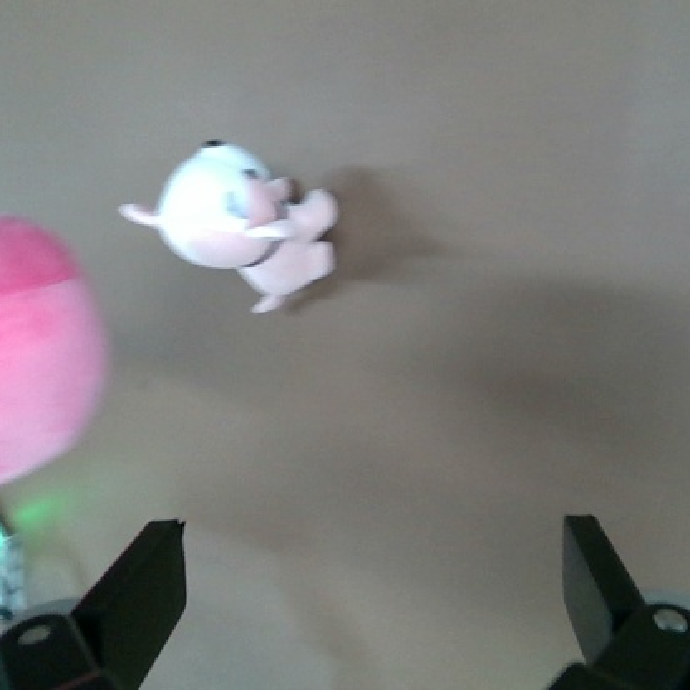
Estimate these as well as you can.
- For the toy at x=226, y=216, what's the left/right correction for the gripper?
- left 14.9 centimetres
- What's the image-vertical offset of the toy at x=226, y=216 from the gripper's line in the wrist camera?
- up 8.1 centimetres
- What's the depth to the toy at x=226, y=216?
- 55.0 centimetres
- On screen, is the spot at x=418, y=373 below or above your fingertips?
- above
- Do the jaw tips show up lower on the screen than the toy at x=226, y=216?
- yes
